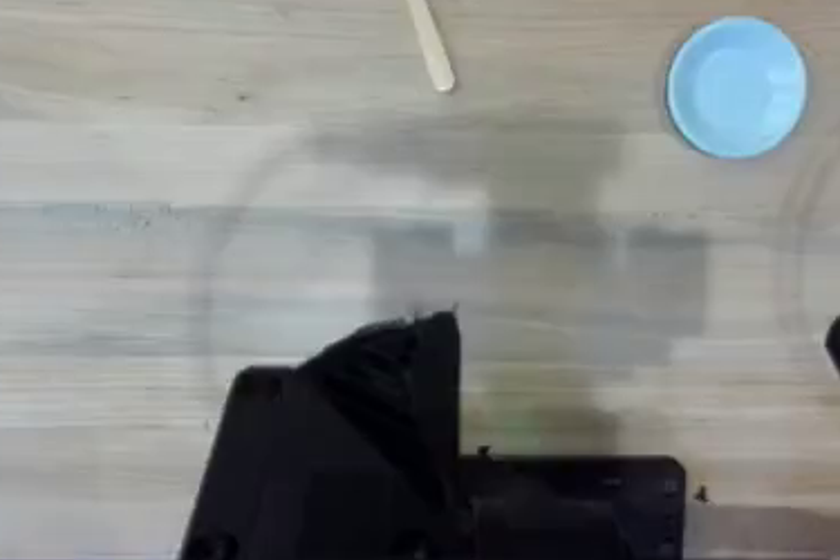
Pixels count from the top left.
(1) What distance separates the blue plate located at (740,68) from the camera? I need it in millimetres.
Solution: 465 millimetres.
(2) Measure the width of the blue plate located at (740,68) from the image. I need it in millimetres.
Solution: 78 millimetres.
